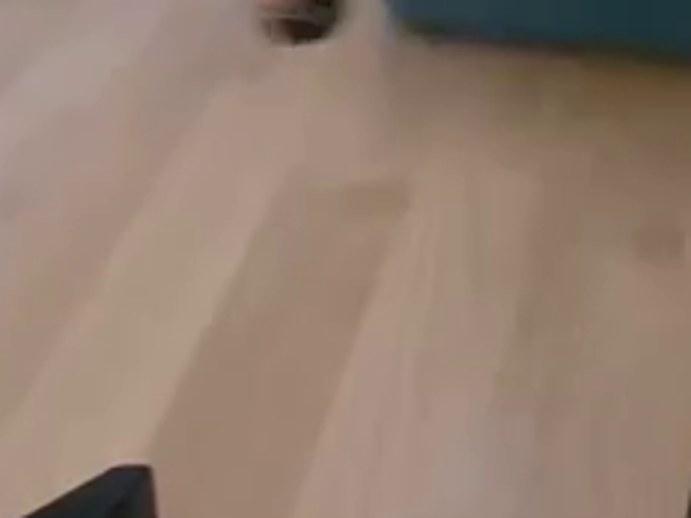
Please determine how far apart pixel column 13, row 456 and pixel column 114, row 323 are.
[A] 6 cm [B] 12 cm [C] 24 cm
A

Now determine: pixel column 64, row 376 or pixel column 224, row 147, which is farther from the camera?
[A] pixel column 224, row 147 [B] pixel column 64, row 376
A

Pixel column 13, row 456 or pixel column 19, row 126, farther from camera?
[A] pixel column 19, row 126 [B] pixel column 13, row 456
A

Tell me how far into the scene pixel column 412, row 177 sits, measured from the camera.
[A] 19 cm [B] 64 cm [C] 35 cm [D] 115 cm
C

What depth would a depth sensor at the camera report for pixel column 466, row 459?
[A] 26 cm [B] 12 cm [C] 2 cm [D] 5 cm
A

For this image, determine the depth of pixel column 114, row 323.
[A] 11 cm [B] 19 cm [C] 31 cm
C

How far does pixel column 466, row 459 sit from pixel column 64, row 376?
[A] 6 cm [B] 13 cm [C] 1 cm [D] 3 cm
B

